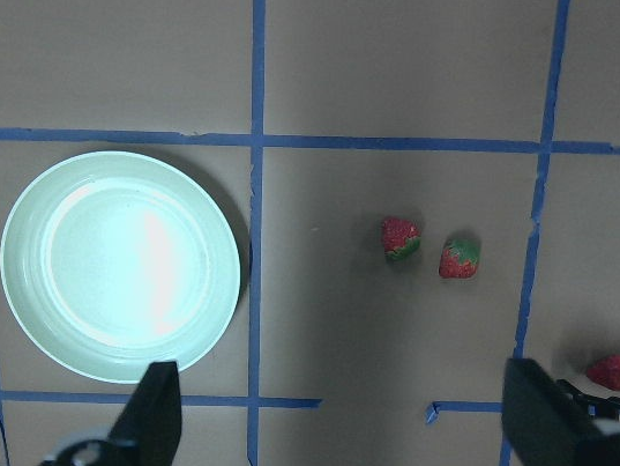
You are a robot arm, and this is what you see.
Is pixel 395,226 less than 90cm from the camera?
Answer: Yep
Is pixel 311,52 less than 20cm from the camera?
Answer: Nope
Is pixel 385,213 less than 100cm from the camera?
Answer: Yep
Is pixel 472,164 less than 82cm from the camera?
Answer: Yep
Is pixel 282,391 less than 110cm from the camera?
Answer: Yep
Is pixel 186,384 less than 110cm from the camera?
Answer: Yep
